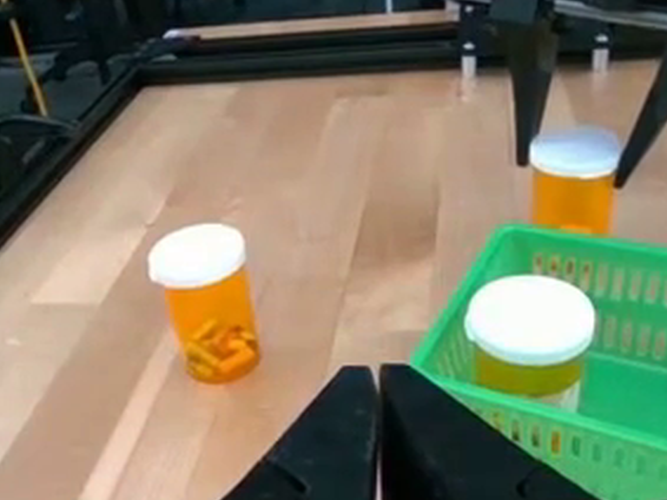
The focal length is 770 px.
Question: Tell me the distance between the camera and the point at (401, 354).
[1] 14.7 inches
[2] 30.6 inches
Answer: [1] 14.7 inches

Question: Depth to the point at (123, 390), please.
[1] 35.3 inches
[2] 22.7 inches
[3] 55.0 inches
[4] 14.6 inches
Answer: [4] 14.6 inches

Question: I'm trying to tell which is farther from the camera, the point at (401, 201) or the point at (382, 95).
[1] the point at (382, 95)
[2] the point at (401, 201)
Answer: [1] the point at (382, 95)

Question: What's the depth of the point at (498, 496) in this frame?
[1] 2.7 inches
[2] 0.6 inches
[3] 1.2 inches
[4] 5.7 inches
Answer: [1] 2.7 inches

